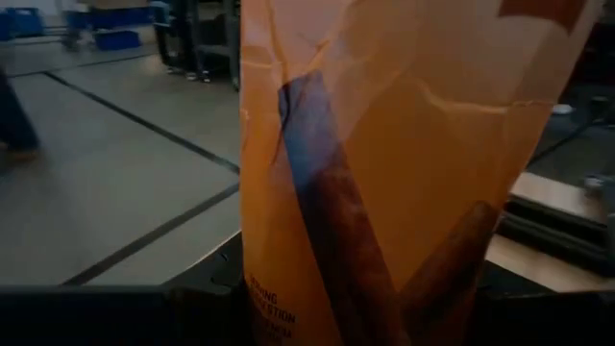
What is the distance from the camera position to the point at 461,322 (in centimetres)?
6.0

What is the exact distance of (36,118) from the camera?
2.574m

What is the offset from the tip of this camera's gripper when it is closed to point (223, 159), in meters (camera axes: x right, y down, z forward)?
(-0.628, -0.140, 2.124)

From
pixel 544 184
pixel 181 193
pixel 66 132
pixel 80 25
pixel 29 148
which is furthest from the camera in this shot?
pixel 80 25

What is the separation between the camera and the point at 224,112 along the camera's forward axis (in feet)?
9.761

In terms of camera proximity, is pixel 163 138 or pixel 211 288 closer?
pixel 211 288

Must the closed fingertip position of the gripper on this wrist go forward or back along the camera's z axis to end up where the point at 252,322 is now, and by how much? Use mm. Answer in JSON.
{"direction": "back", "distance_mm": 42}

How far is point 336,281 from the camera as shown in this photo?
59 mm

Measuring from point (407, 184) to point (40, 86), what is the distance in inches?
172.48

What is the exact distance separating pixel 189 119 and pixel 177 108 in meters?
0.322

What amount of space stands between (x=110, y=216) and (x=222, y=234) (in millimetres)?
613

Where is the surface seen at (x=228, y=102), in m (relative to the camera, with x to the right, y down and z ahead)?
(-0.838, -0.759, 3.205)

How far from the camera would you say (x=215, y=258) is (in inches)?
2.81

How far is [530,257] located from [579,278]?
0.044 meters

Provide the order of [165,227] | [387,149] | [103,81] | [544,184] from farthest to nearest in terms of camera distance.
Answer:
[103,81] > [165,227] > [544,184] > [387,149]

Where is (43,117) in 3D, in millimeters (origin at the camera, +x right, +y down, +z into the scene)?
(-2250, -493, 2604)

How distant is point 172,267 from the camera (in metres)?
1.396

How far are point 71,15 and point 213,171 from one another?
376.8 centimetres

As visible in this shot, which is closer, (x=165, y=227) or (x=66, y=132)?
(x=165, y=227)

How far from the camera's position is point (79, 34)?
417.1 centimetres

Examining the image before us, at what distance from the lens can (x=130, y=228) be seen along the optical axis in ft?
5.137

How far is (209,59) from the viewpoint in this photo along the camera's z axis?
147.76 inches

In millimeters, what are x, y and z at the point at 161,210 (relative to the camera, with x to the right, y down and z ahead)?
(-807, 191, 1694)

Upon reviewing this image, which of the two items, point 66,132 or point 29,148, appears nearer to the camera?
point 29,148

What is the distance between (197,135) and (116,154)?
590 millimetres

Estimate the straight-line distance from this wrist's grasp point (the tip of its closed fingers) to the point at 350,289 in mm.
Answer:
51

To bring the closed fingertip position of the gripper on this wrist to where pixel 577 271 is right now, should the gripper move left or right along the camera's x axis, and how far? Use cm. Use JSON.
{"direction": "right", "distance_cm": 27.2}
